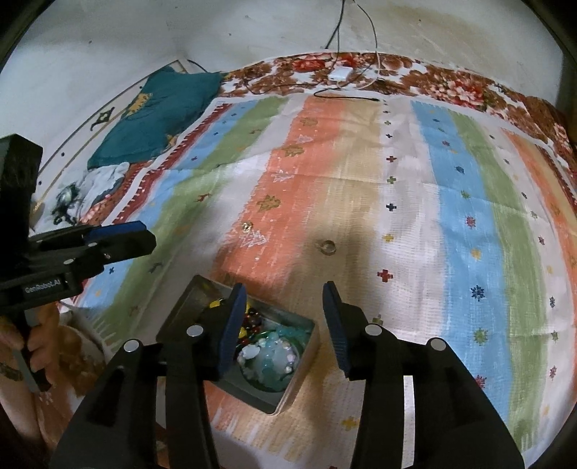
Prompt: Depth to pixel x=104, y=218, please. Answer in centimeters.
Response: 43.6

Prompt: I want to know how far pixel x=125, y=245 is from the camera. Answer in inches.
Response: 4.7

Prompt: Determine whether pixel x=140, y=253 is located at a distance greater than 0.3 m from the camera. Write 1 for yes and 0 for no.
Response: 0

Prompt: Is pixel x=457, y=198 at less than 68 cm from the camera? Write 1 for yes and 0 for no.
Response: 1

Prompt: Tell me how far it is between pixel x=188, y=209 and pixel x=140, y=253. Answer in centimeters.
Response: 27.8

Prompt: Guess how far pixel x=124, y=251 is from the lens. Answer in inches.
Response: 4.7

